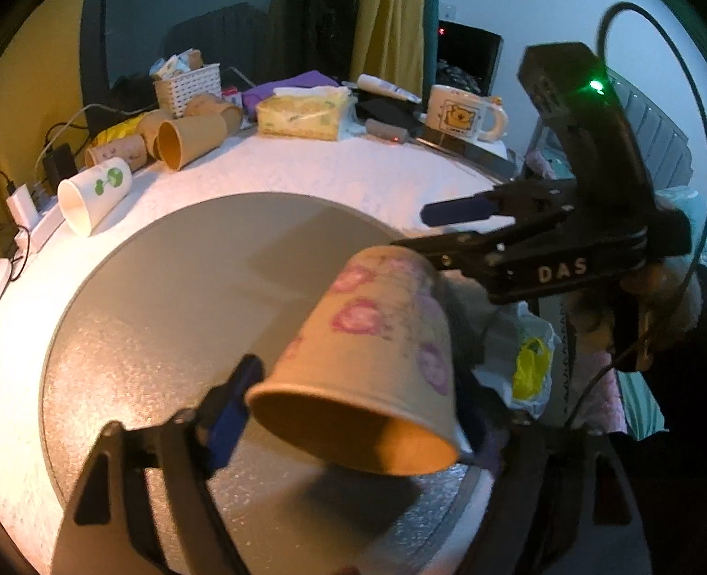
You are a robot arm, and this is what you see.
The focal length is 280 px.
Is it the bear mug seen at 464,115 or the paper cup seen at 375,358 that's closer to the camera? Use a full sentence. Of the bear mug seen at 464,115 and the paper cup seen at 375,358, the one in front from the camera's view is the paper cup.
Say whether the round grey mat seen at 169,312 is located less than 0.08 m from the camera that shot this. no
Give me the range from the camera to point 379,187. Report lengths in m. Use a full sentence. In camera coordinates, point 379,187 has a depth of 0.27 m.
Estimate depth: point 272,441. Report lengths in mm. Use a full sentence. Relative to the camera, point 272,441 sits at a depth of 113 mm.
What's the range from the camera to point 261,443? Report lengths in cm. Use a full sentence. Point 261,443 lies at roughly 11 cm from the camera.
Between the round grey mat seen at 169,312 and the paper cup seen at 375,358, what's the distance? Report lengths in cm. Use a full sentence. A straight line from the round grey mat seen at 169,312 to the paper cup seen at 375,358 would be 15 cm long.
